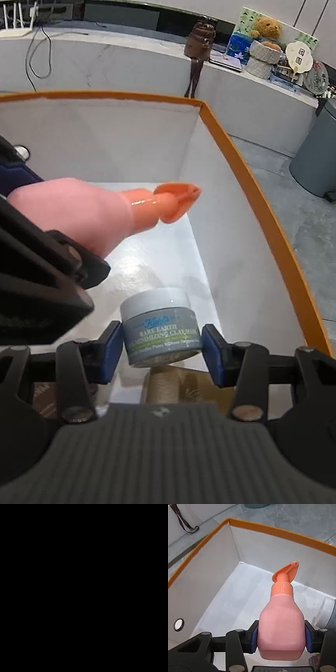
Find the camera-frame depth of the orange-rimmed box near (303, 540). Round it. 19 cm.
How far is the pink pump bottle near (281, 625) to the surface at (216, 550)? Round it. 18 cm.
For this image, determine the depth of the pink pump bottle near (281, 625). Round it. 12 cm.
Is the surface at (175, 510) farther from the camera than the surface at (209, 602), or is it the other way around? The surface at (175, 510).
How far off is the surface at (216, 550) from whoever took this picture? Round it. 25 cm.
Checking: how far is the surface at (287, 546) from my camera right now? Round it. 22 cm.
